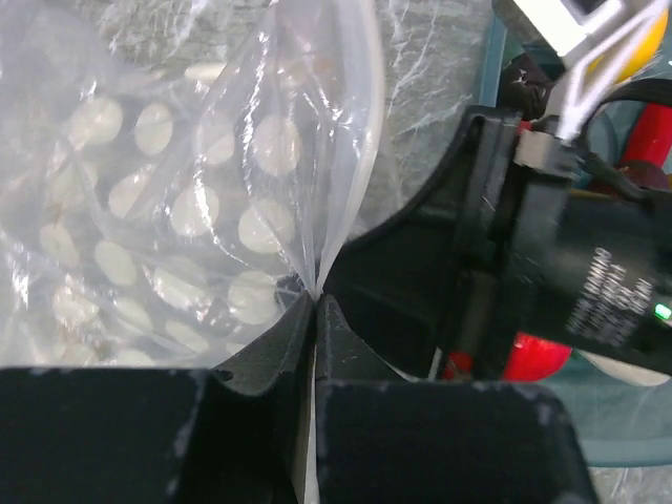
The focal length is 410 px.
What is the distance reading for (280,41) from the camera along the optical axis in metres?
0.288

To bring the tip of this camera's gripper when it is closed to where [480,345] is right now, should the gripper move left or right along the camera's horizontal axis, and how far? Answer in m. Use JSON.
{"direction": "right", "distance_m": 0.054}

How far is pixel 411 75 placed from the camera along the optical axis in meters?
0.315

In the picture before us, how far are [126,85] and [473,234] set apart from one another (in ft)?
0.845

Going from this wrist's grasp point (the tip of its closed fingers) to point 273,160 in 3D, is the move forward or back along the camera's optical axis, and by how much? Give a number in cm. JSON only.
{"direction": "forward", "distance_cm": 14.1}

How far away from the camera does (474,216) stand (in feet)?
0.445

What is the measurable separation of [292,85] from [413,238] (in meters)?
0.184

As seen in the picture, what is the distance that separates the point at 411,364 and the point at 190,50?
0.843 feet

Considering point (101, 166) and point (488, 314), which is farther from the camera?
point (101, 166)

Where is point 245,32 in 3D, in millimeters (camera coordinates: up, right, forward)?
(158, -64, 290)

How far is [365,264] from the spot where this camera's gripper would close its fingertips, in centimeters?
3.0

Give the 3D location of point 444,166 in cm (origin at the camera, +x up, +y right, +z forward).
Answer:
(3.0, 3.8, 14.0)

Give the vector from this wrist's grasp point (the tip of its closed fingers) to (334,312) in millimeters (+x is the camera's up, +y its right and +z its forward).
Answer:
(1, 6, -28)

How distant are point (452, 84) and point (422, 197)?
0.715 feet

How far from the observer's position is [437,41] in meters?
0.317

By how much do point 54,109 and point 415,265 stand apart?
26.4cm

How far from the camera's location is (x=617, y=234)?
0.416 ft

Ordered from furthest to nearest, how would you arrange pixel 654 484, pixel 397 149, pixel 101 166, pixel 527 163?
pixel 654 484, pixel 397 149, pixel 101 166, pixel 527 163

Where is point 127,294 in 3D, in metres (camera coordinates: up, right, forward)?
(-0.027, -0.143, 0.283)

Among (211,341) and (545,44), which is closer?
(545,44)

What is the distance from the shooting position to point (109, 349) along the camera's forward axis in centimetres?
28.4

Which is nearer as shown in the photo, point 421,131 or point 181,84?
point 181,84

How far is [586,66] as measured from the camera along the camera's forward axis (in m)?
0.124

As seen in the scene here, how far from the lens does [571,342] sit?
0.453 feet

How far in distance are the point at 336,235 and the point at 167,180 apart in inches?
6.73

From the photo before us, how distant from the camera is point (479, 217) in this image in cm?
13.5

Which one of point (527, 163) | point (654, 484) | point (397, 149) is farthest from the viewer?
point (654, 484)
